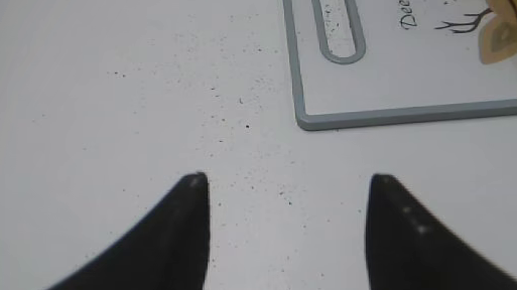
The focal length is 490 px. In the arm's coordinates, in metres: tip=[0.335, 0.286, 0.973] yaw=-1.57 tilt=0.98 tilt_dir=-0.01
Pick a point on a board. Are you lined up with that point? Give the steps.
Board: pixel (437, 86)
Going straight down, the gripper lands: below the image
Error right in the image ≈ 0.126 m
Error up in the image ≈ 0.185 m
Image right, in the arm's axes = (cos(yaw), sin(yaw)) = (cos(-1.57), sin(-1.57)) = (0.001, -1.000)
Image up, in the arm's axes = (-sin(yaw), cos(yaw)) = (1.000, 0.001)
Move = error right · image right + error up · image up = 0.126 · (0.001, -1.000) + 0.185 · (1.000, 0.001) = (0.185, -0.126) m
New position = tip + move = (0.335, 0.286) + (0.185, -0.126) = (0.520, 0.160) m
Length of the move = √(0.185² + (-0.126)²) = 0.224 m
Lined up (within 0.02 m)? 0.224 ≥ 0.02, so no
